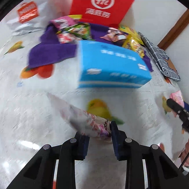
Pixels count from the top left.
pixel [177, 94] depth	13.3 cm
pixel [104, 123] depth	10.5 cm
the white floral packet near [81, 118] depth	9.0 cm
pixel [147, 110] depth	18.7 cm
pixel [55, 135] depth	11.4 cm
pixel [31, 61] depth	15.4 cm
